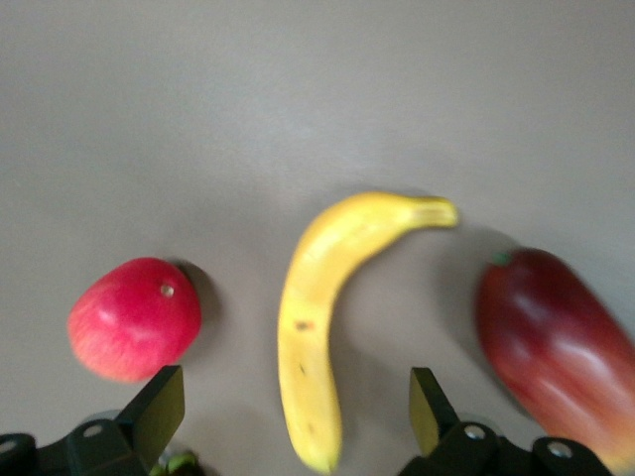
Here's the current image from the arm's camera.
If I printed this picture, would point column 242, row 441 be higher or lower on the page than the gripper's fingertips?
Lower.
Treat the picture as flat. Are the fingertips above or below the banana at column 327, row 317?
Below.
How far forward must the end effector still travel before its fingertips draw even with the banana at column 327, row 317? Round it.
About 7 cm.
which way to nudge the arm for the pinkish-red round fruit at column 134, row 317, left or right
Left.
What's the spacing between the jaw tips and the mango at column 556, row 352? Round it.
About 12 cm.
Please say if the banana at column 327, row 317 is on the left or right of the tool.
Right.
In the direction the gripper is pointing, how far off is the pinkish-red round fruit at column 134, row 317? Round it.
About 6 cm.
